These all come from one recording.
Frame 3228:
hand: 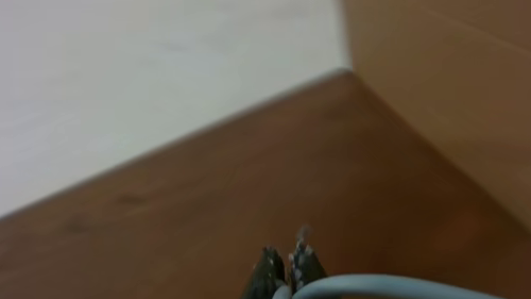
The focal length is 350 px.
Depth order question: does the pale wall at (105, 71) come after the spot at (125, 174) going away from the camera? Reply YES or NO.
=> NO
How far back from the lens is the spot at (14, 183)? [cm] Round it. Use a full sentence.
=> From where the picture was taken, the spot at (14, 183) is about 50 centimeters away.
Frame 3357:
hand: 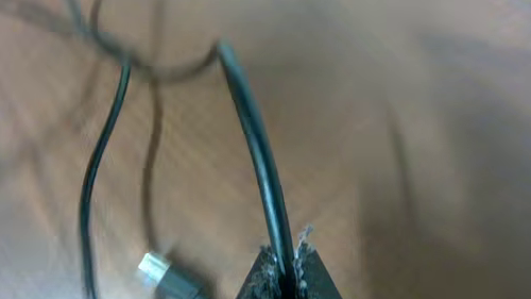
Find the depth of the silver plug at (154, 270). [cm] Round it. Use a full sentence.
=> In camera coordinates, the silver plug at (154, 270) has a depth of 18 centimeters.
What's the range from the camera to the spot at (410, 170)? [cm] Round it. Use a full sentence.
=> From where the picture was taken, the spot at (410, 170) is about 20 centimeters away.
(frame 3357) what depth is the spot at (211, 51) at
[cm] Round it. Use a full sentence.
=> Seen from the camera, the spot at (211, 51) lies at a depth of 25 centimeters.
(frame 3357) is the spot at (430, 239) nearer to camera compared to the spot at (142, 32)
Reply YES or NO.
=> YES
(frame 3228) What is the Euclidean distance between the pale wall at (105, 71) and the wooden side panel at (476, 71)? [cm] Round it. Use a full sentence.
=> Measured in 3D, the distance from the pale wall at (105, 71) to the wooden side panel at (476, 71) is 42 centimeters.
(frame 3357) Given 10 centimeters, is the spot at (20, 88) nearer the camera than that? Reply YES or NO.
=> NO
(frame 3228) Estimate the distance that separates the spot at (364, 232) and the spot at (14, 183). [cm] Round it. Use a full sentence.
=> The direct distance between the spot at (364, 232) and the spot at (14, 183) works out to 48 centimeters.
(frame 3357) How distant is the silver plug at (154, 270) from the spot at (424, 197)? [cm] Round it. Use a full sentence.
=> From the spot at (424, 197) to the silver plug at (154, 270) it is 15 centimeters.
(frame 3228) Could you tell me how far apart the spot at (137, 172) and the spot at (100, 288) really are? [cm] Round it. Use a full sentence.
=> The 3D distance between the spot at (137, 172) and the spot at (100, 288) comes to 18 centimeters.
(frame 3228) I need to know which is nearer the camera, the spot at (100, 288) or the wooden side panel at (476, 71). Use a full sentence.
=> Of the spot at (100, 288) and the wooden side panel at (476, 71), the shallower in depth is the wooden side panel at (476, 71).
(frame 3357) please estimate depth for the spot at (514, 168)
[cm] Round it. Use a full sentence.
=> The photo places the spot at (514, 168) at a depth of 20 centimeters.
